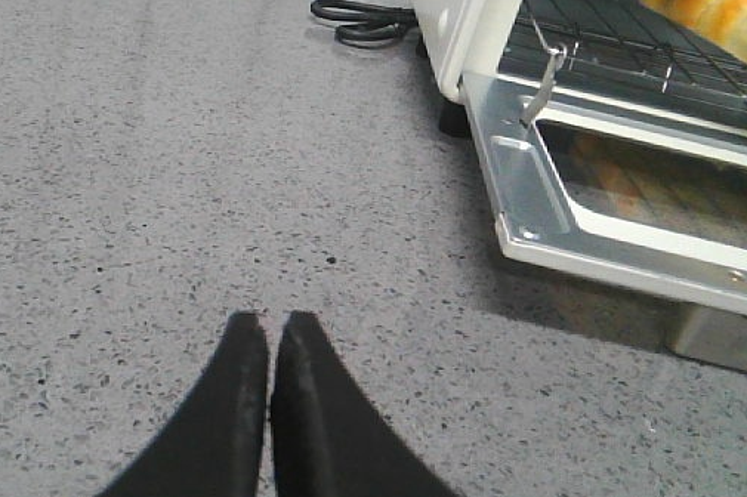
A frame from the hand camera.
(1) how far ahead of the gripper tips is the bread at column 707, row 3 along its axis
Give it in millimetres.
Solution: 287 millimetres.
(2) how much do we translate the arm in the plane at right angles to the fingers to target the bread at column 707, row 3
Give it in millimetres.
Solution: 229 millimetres right; 13 millimetres up.
